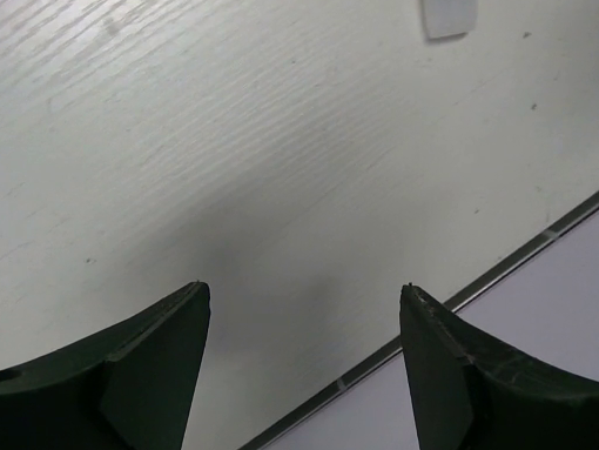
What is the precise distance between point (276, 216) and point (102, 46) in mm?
101

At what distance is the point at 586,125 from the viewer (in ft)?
0.797

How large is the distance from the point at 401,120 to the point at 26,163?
166 mm

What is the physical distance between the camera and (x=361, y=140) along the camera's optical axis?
0.221 meters

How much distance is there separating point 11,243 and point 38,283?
2.1cm

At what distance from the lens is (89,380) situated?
76mm

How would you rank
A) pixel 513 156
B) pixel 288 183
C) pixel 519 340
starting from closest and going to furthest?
pixel 288 183 < pixel 513 156 < pixel 519 340

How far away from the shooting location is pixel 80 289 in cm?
21.4

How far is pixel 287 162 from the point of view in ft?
0.711

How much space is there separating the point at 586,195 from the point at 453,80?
0.362ft

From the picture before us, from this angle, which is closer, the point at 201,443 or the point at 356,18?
the point at 356,18

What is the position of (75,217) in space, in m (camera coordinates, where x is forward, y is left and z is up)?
(0.205, 0.097, 0.003)

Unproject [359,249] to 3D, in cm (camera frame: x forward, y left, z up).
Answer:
(23.7, -3.1, -1.3)

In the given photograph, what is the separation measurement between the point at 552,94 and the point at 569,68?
0.048 feet

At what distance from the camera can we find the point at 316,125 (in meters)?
0.214

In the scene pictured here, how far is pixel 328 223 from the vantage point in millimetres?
230

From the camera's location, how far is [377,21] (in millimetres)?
206

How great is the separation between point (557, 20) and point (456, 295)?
14.9cm

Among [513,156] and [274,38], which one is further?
[513,156]

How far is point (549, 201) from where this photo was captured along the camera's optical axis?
252mm

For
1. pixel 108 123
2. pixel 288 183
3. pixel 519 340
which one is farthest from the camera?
pixel 519 340

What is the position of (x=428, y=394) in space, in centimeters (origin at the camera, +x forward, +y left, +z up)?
(10.7, -3.1, -4.0)

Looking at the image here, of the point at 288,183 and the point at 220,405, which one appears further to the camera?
the point at 220,405
